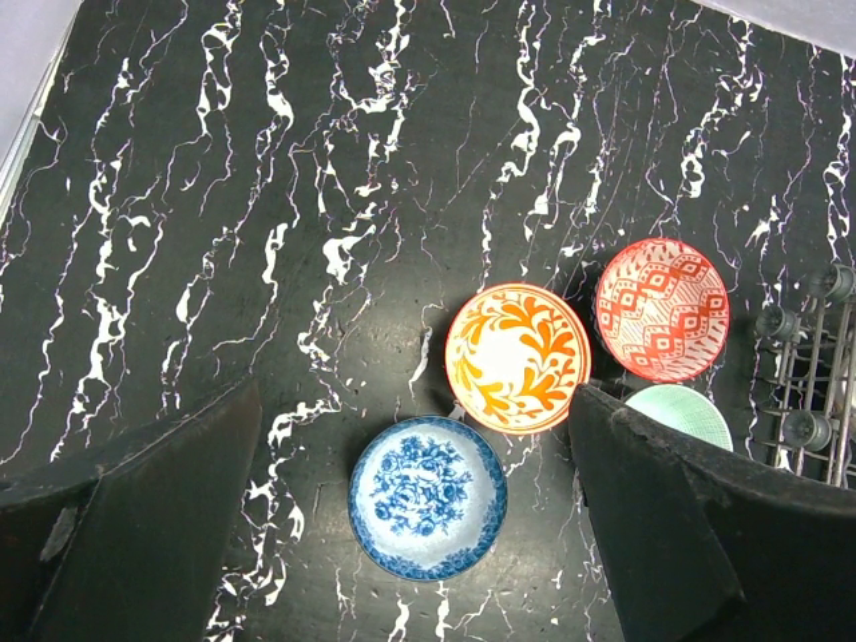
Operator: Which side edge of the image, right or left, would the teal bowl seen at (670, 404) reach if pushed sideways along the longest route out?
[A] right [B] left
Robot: [B]
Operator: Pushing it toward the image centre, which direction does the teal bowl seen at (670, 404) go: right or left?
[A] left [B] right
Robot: [A]
